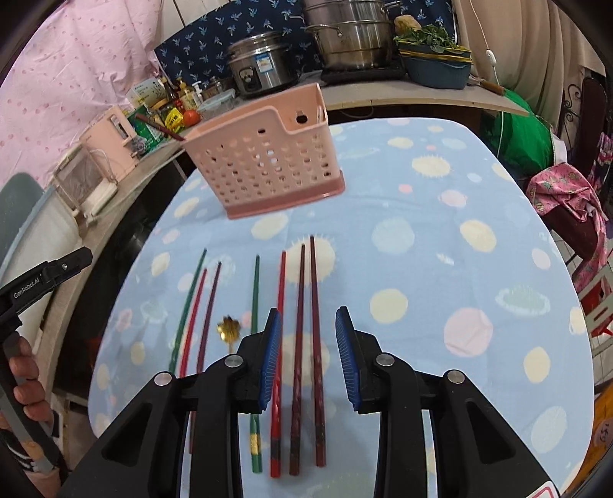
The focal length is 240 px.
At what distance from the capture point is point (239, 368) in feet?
0.24

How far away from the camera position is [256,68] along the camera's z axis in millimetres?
640

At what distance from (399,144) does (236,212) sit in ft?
1.00

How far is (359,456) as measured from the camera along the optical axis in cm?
13.4

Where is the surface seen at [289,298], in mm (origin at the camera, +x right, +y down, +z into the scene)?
(-19, 43, 242)

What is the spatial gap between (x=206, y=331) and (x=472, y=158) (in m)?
0.47

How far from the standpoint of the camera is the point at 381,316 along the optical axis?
0.665 feet

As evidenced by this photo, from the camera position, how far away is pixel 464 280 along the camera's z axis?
19.4cm

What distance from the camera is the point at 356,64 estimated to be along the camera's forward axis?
0.56 meters

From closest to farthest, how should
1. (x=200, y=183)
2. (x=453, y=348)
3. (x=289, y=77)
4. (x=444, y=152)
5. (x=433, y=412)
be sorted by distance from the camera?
(x=433, y=412) → (x=453, y=348) → (x=444, y=152) → (x=200, y=183) → (x=289, y=77)

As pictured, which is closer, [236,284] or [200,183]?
[236,284]

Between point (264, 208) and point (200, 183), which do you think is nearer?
point (264, 208)

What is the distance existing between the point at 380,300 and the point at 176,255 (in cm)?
31.3

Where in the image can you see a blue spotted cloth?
(441, 214)

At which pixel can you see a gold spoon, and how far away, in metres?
(230, 328), 0.229 metres

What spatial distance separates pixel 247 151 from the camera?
262mm

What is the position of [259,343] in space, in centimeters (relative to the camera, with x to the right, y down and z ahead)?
(-2.0, 3.5, 9.0)

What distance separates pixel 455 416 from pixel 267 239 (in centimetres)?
28.2

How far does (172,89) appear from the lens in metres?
0.80
